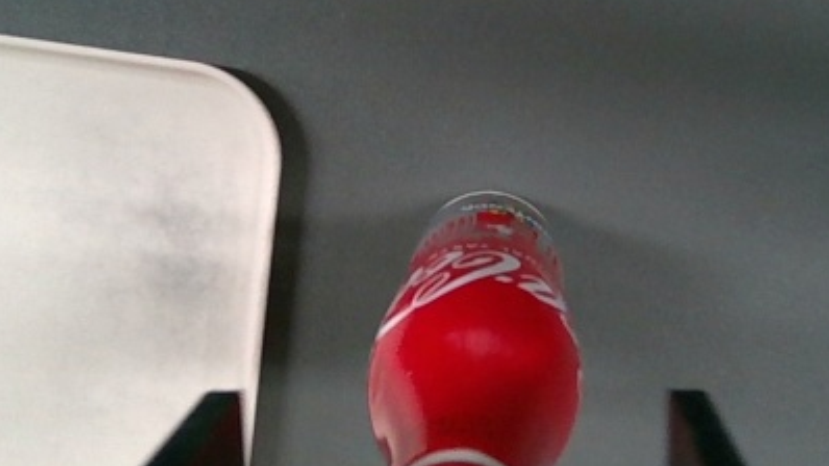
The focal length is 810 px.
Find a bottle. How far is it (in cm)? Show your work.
Position in the image: (475, 356)
Edge pixels: (372, 412), (574, 420)
Apparent size = √((574 - 372)² + (420 - 412)²) = 202 px
Actual size ≈ 4.3 cm
Distance from the camera = focal length × actual size / apparent size = 810 × 4.3 / 202 = 17.2 cm
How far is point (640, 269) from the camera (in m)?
0.298
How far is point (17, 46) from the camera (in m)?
0.286
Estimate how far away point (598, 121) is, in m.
0.291
